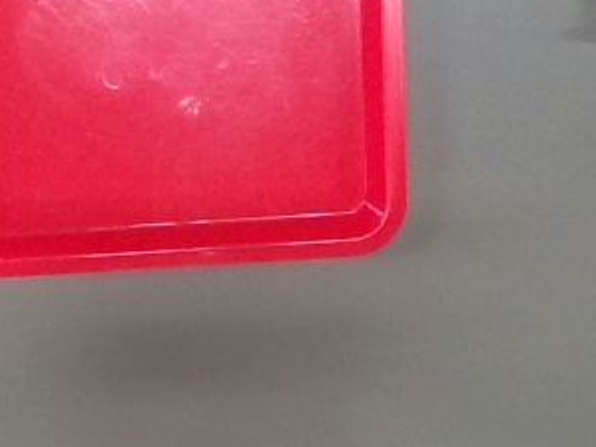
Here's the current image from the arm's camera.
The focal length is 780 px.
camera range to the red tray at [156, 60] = 0.523 metres
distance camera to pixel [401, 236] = 0.567 metres
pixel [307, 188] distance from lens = 0.551 metres
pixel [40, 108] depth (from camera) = 0.523 metres
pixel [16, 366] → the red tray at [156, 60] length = 0.251 metres
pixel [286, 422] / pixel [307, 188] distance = 0.181 metres
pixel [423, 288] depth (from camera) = 0.577 metres
